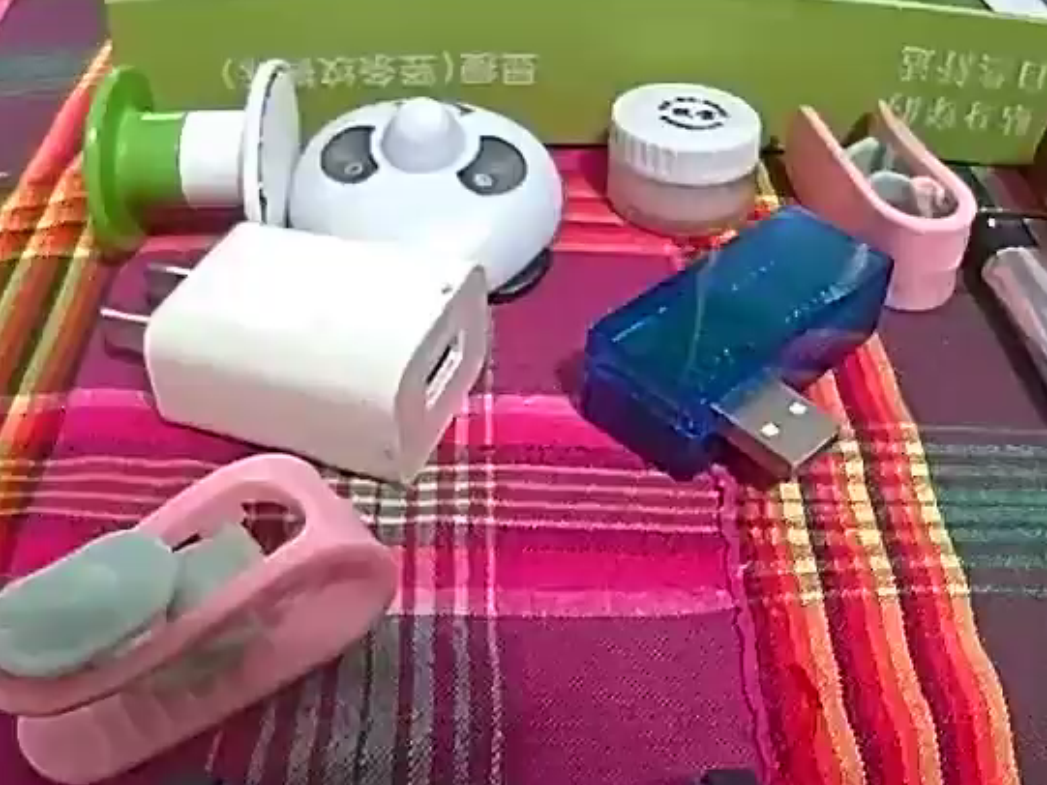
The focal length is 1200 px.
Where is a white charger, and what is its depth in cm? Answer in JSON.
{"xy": [326, 348], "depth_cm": 15.3}
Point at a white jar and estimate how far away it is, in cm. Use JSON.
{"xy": [680, 140], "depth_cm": 19.2}
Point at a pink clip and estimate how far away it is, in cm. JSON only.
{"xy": [326, 584], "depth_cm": 13.3}
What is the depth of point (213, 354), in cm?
15.7
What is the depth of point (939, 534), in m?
0.155
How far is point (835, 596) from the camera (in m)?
0.148
